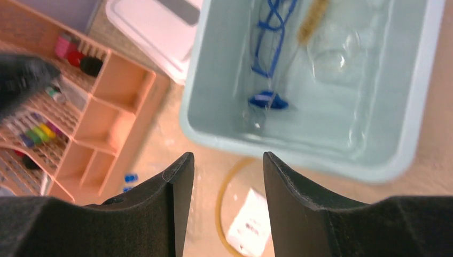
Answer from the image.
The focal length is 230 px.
Would rotating the camera to the left push the brush at pixel (317, 13) further from the centre of view?

Yes.

Which direction, right or left, in the image should the brush at pixel (317, 13) be carried to place it onto the white lid at pixel (157, 22)?

Left.

